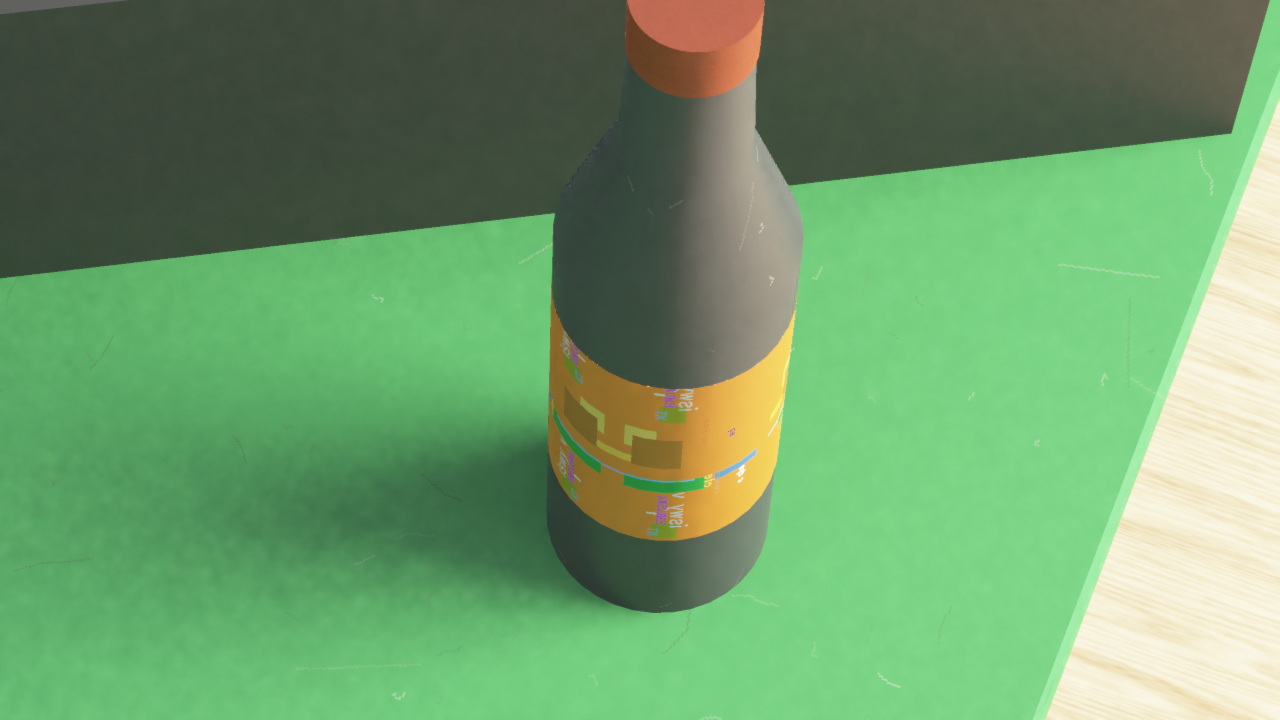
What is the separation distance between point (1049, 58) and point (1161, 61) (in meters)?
0.034

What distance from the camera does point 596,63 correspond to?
101.2 cm

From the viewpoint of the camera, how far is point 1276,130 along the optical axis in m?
1.921

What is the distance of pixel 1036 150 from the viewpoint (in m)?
1.083

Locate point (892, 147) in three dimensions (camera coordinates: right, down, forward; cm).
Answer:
(7.1, -6.0, 106.9)

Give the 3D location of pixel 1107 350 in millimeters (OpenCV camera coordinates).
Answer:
(130, -3, 1052)

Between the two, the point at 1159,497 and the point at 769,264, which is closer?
the point at 769,264

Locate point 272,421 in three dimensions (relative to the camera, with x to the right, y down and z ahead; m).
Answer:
(-0.100, 0.017, 1.031)

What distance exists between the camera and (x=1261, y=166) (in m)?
1.909

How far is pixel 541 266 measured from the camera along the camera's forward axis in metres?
1.060

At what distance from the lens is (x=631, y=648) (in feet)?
3.276

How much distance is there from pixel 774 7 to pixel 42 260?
217 millimetres

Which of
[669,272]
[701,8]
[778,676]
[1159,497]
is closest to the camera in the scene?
[701,8]

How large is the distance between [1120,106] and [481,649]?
24.3 cm

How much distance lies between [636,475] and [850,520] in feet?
0.320

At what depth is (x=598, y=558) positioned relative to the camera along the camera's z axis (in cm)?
98.8

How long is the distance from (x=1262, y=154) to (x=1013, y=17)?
914 millimetres

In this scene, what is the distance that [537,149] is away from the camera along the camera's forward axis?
1041 mm

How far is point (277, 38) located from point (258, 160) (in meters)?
0.055

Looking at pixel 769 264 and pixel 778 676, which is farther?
pixel 778 676

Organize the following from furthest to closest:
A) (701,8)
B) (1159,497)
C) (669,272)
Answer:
(1159,497) → (669,272) → (701,8)

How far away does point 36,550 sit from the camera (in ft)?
3.307

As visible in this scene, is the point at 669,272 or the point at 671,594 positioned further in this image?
the point at 671,594
